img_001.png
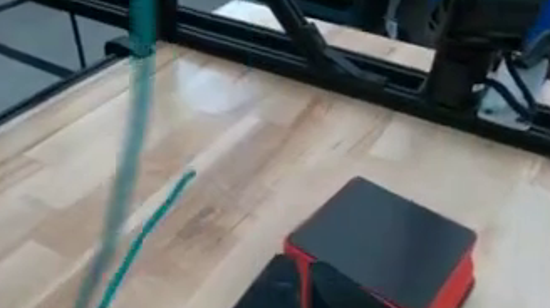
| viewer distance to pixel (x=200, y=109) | 22.2 inches |
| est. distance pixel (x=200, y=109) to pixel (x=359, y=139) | 6.5 inches |
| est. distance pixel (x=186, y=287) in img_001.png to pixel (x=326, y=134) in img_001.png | 9.3 inches |
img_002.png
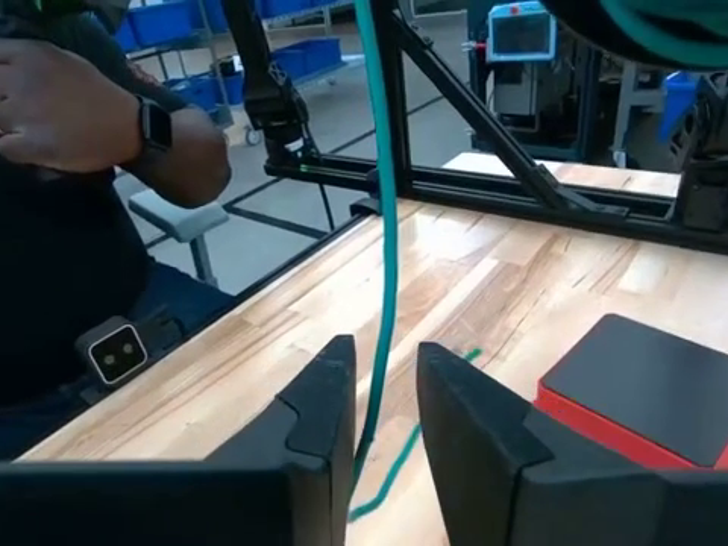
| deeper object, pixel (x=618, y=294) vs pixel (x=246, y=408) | Pixel (x=618, y=294) |
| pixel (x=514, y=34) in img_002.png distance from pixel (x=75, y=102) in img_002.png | 84.5 inches |
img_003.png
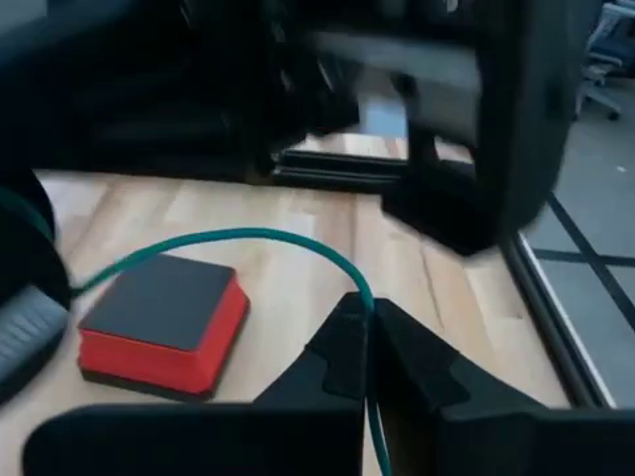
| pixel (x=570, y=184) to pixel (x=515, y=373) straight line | 88.2 inches |
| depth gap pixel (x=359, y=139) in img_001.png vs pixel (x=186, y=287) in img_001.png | 6.8 inches |
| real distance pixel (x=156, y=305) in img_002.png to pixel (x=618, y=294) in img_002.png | 23.5 inches |
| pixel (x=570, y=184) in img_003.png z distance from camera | 88.2 inches |
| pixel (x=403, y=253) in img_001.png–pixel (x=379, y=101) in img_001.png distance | 11.3 inches |
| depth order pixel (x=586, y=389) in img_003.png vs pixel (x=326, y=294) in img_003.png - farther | Pixel (x=326, y=294) in img_003.png |
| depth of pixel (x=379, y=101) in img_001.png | 23.5 inches |
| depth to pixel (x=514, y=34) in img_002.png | 84.4 inches |
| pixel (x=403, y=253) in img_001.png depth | 13.2 inches |
